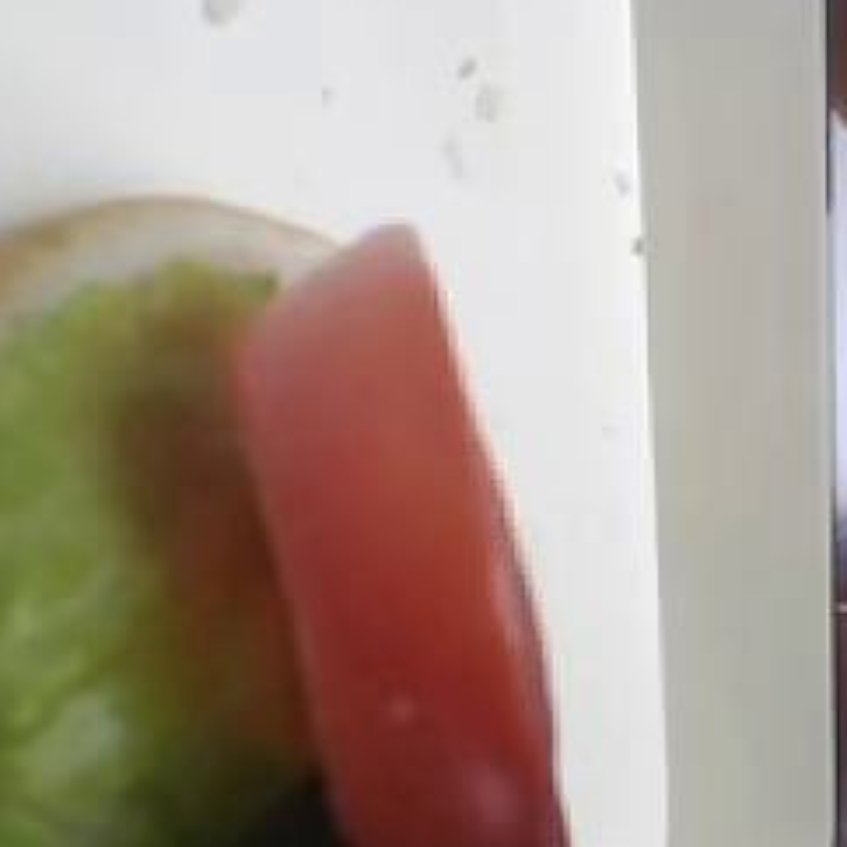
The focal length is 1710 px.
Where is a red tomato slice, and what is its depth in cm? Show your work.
Position in the image: (372, 481)
Edges: (340, 825), (550, 786)
Apparent span = sqrt((550 - 340)**2 + (825 - 786)**2) = 214 px
Physical span ~ 1.3 cm
Depth = focal length * physical span / apparent span = 1710 * 1.3 / 214 = 10.4 cm
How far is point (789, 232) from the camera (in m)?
0.229
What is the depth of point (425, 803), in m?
0.101
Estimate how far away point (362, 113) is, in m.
0.177
